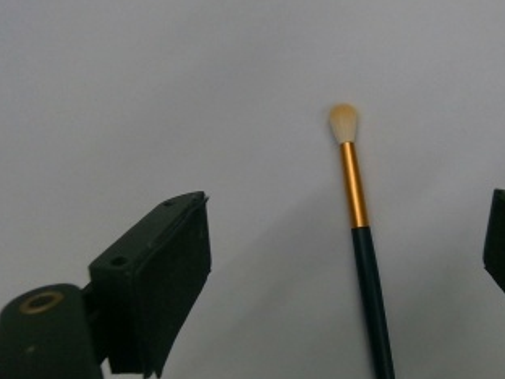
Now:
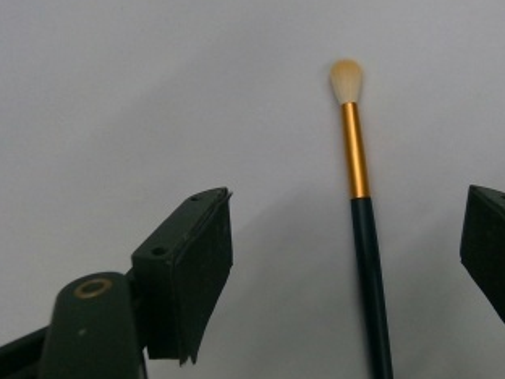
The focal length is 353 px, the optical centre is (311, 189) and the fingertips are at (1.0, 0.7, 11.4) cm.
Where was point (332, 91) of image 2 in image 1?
[331, 132]
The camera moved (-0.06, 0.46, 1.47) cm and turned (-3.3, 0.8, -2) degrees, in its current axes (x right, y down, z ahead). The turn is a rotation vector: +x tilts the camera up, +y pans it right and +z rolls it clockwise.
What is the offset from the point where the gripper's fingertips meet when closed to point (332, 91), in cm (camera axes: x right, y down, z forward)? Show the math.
Match in image 1: (331, 132)
Lens distortion: small
With the camera's turn undone = (331, 132) rotated by (3.3, -0.8, 2) degrees = (329, 112)
Parallax in y = 112 − 91 = 21 px
Pixels from centre = 112 − 189 = -77 px
Depth = (focal length × move down − pixels from centre × move ahead) ÷ parallax = (353 × 0.46 − (-77) × 1.47) ÷ 21 = (162.38 − (-113.19)) ÷ 21 = 275.57 ÷ 21 = 13.1 cm
Right of the camera = (x − centre x) × depth ÷ focal length = (332 − 311) × 13.1 ÷ 353 = 0.8 cm
Down from the camera = (y − centre y) × depth ÷ focal length = (91 − 189) × 13.1 ÷ 353 = -3.6 cm
Offset = (right, down, depth) − fingertips = (0.8, -3.6, 13.1) − (1.0, 0.7, 11.4) = (-0.2, -4.3, 1.7) cm
Would the fingertips close on that exact spot? no
